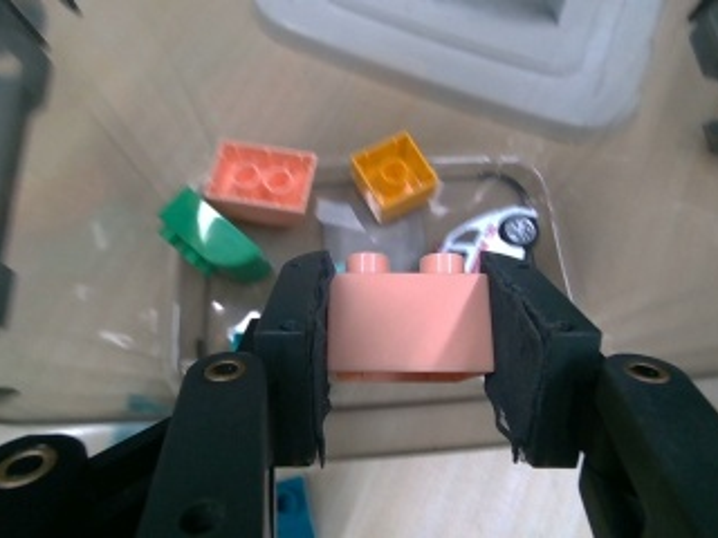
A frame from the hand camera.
Operator: Which is nearer to bumping into the bottom border of the picture: the salmon-pink two-stud brick at (x=404, y=323) or the orange-pink brick at (x=261, y=180)?
Robot: the salmon-pink two-stud brick
Operator: Would the yellow-orange brick at (x=396, y=175) lead if the salmon-pink two-stud brick at (x=404, y=323) and the yellow-orange brick at (x=396, y=175) got reeled in toward the camera together?
Robot: no
Operator: If the yellow-orange brick at (x=396, y=175) and the orange-pink brick at (x=261, y=180) traded places, would the yellow-orange brick at (x=396, y=175) then be on the left or right of the orange-pink brick at (x=261, y=180) in the photo?
Robot: left
Operator: If the salmon-pink two-stud brick at (x=404, y=323) were spun around to face directly toward the orange-pink brick at (x=261, y=180), which side of the picture would it be facing, left or right?
Robot: left
